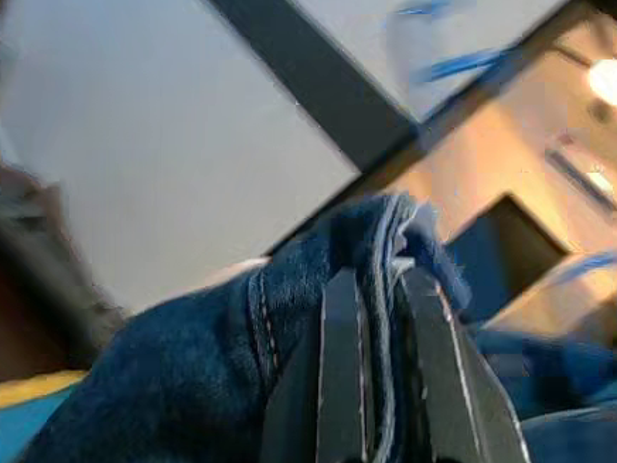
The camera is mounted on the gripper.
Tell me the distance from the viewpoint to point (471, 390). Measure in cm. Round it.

It's roughly 7 cm from the lens.

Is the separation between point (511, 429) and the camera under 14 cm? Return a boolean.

True

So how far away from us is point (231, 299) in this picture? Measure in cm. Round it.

The camera is 12 cm from point (231, 299).

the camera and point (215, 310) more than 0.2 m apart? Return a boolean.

False

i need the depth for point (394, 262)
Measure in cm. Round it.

About 10 cm.

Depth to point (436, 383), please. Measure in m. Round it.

It's roughly 0.07 m from the lens.

